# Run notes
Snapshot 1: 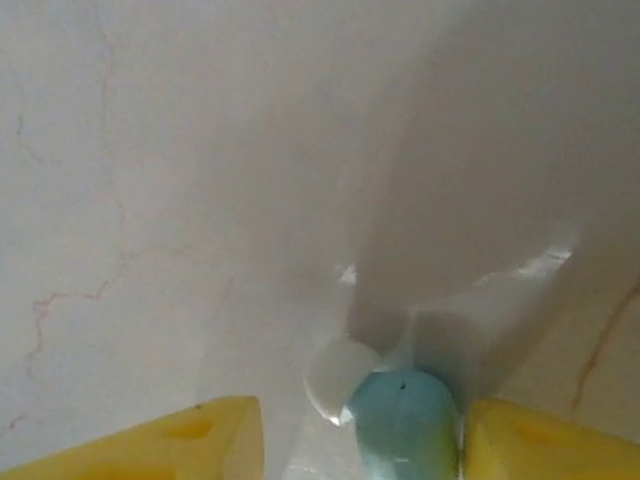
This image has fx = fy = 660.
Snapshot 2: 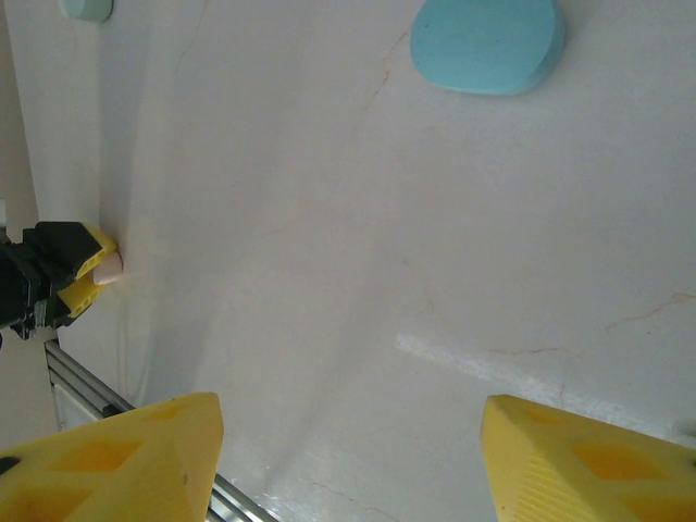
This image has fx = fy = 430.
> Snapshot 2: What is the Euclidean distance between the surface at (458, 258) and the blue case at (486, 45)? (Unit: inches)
3.8 inches
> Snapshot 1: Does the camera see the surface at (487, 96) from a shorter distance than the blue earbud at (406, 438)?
yep
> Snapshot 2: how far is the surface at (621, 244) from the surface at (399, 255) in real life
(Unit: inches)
4.1 inches
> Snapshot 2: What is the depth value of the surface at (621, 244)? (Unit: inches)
6.7 inches
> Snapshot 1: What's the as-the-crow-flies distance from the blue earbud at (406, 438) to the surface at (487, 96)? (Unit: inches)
1.9 inches
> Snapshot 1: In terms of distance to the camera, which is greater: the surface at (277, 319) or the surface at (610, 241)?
the surface at (277, 319)
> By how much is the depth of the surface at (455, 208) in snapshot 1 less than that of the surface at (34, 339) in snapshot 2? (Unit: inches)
22.8 inches
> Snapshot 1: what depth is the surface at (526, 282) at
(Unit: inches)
3.2 inches
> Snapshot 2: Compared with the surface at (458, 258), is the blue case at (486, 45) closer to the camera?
yep
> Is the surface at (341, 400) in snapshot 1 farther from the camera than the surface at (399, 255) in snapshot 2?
nope
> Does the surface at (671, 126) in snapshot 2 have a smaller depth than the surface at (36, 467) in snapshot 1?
nope
